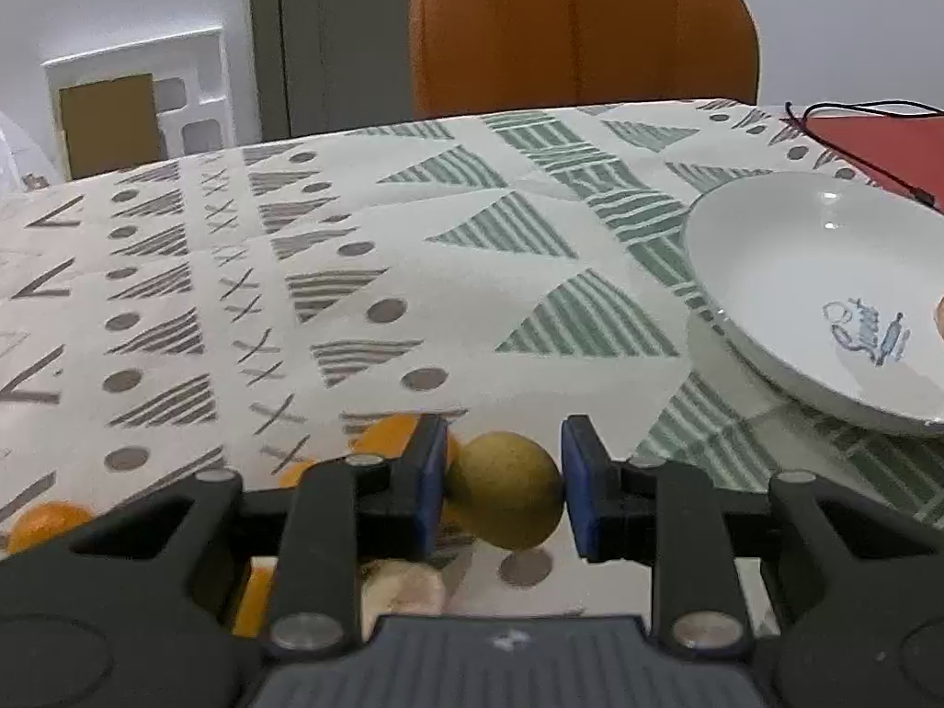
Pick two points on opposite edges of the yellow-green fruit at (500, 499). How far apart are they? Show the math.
True size: about 2.2 cm
Edge pixels: (481, 538), (530, 440)
Size in pixels = sqrt((530 - 481)^2 + (538 - 440)^2) = 110 px
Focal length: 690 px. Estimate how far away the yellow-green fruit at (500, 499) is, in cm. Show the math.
Depth = focal length * true size / size in pixels = 690 * 2.2 / 110 = 13.8 cm
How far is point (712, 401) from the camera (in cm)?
27.9
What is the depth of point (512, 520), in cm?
12.8
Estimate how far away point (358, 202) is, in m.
0.399
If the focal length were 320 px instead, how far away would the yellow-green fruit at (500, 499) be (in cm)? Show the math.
Depth = focal length * true size / size in pixels = 320 * 2.2 / 110 = 6.4 cm
